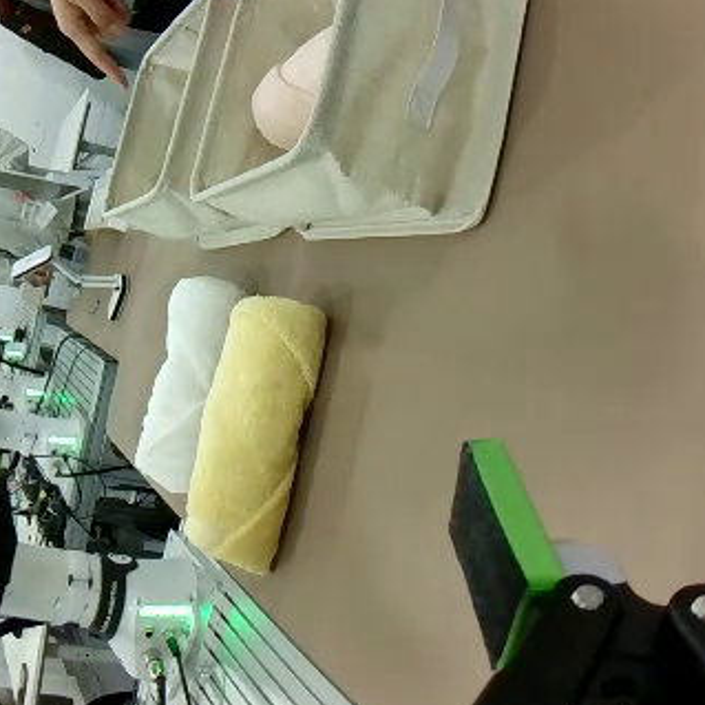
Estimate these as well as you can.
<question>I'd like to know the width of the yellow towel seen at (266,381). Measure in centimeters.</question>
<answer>That'd be about 7.4 centimeters.</answer>
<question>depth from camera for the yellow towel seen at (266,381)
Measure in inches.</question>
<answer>It's about 24.0 inches away.</answer>
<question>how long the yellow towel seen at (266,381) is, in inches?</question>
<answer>8.3 inches, roughly.</answer>
